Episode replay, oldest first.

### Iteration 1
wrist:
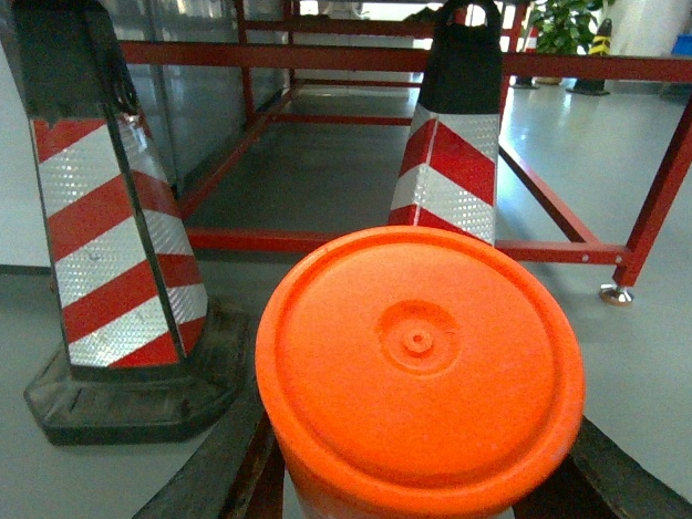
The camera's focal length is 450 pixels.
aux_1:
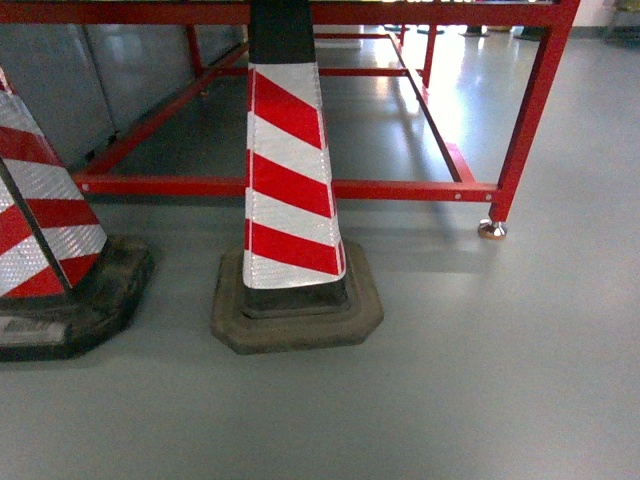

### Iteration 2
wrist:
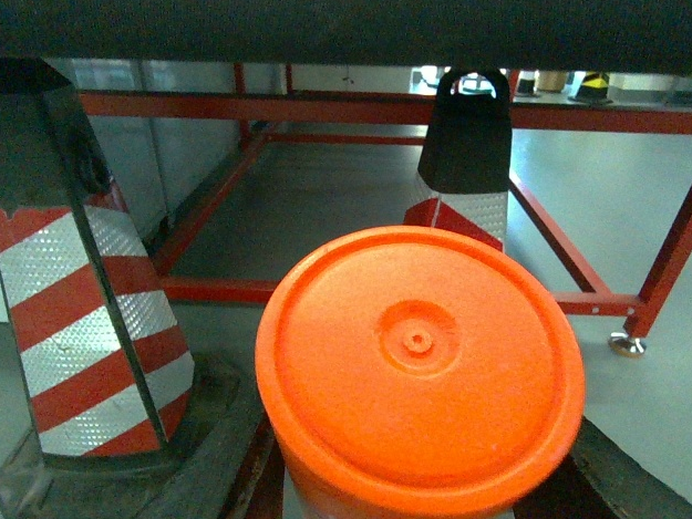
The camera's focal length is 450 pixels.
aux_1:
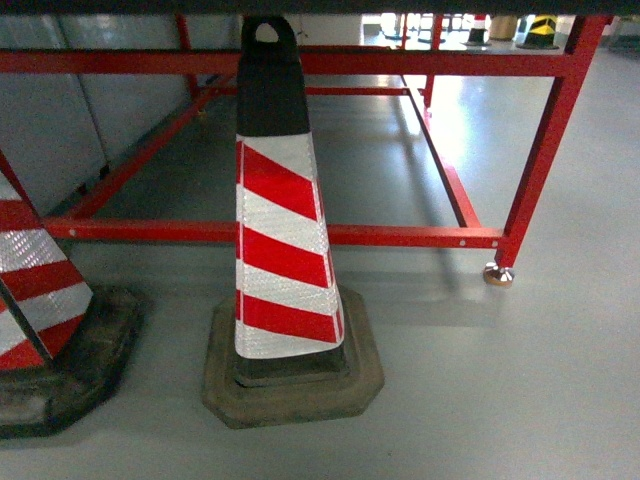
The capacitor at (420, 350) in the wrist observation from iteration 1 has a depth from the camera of 6.4 cm.
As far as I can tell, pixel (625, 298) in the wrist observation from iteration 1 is 112.6 cm from the camera.
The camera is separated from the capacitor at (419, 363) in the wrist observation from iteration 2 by 6.5 cm.
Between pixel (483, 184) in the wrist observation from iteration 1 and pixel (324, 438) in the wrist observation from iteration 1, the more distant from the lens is pixel (483, 184) in the wrist observation from iteration 1.
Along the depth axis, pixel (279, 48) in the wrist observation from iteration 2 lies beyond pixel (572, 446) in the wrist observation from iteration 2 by 18.1 cm.
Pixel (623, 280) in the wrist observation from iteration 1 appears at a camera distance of 111.3 cm.
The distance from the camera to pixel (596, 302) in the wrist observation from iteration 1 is 113.3 cm.
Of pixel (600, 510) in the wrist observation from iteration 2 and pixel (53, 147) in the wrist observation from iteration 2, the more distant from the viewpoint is pixel (53, 147) in the wrist observation from iteration 2.
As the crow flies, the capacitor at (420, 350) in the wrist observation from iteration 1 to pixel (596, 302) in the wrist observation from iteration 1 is 124.6 cm.
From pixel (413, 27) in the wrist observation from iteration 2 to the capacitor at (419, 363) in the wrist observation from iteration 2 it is 21.7 cm.
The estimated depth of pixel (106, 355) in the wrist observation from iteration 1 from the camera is 73.3 cm.
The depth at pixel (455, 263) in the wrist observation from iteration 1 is 7.0 cm.
